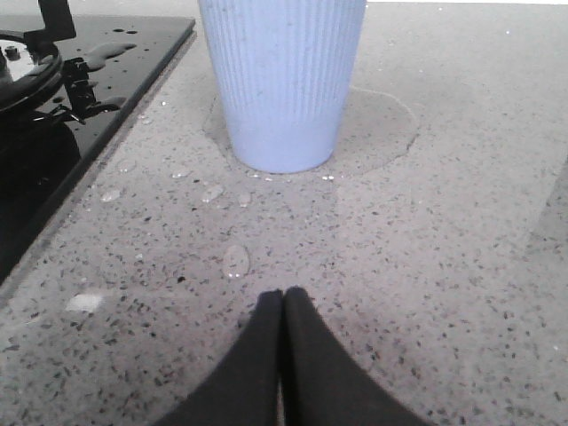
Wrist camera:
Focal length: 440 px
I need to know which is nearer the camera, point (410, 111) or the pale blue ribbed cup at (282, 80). the pale blue ribbed cup at (282, 80)
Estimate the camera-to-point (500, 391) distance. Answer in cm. 14.2 cm
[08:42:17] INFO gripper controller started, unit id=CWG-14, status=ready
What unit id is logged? The logged unit id is CWG-14.
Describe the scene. A pale blue, ribbed container stands on a speckled grey countertop with some water drops and a wet ring on it. Part of a black stove with a burner is at the upper left. A dark, pointed shape, likely part of the gripper, juts in from the bottom edge.
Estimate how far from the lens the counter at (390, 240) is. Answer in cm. 19.4 cm
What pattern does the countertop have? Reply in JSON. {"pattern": "speckled"}
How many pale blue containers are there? Just one.
